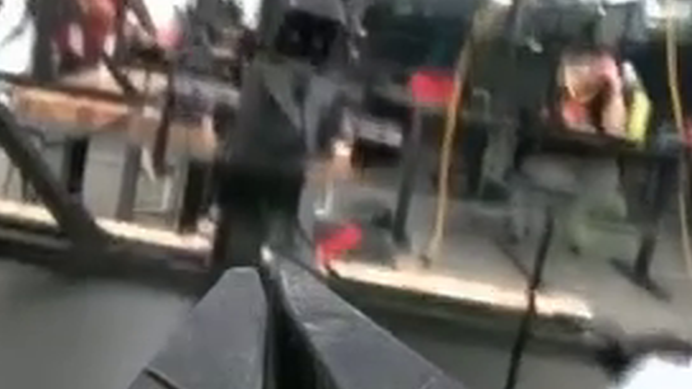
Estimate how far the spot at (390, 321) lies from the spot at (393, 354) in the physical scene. Around 0.727m.
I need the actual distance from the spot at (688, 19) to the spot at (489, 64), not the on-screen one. Around 1.068m.
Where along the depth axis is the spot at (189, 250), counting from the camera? Maybe 0.841m.
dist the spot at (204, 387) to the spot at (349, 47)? 0.579m or so.
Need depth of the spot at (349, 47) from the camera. About 0.636m.
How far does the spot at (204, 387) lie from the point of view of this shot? Roughly 0.072m from the viewpoint.
